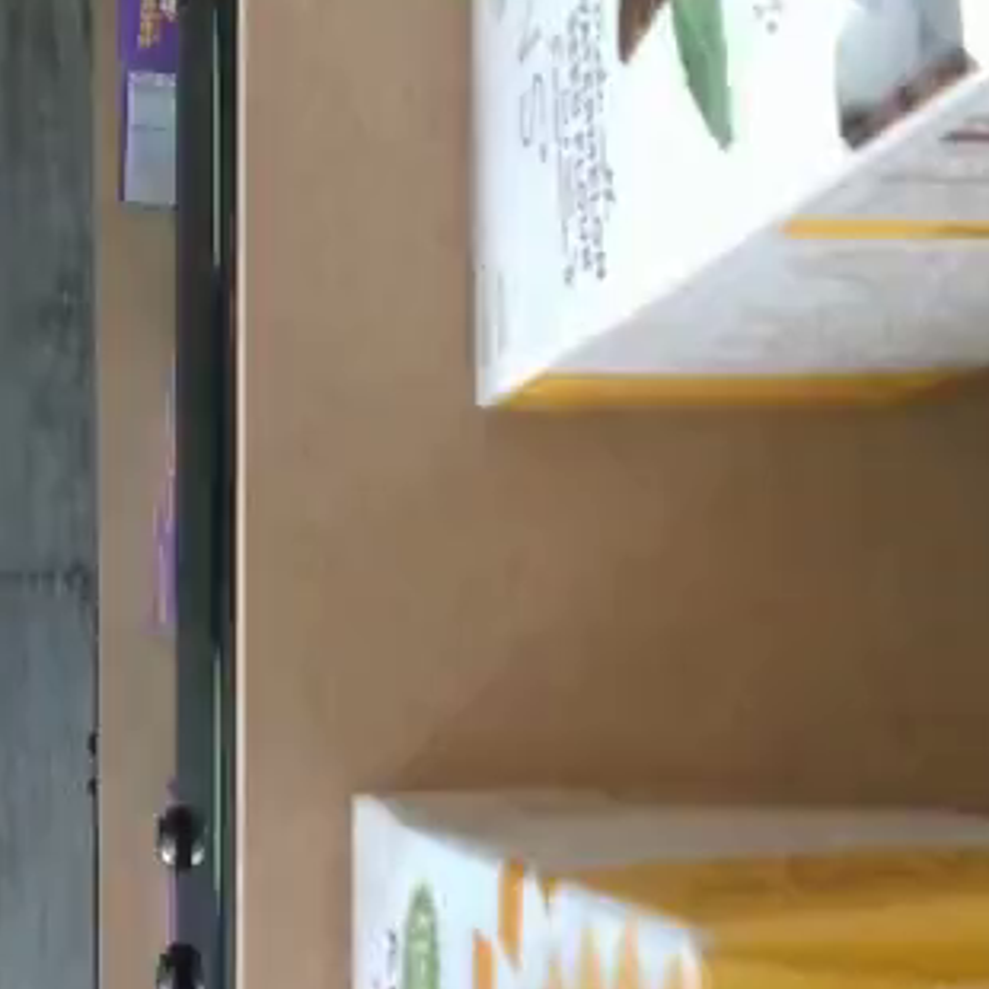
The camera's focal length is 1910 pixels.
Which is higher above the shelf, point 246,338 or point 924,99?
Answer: It's point 924,99.
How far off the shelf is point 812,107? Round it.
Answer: Its height is 11 centimeters.
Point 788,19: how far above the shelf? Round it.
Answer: Its height is 11 centimeters.
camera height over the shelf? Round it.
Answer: It's 24 centimeters up.
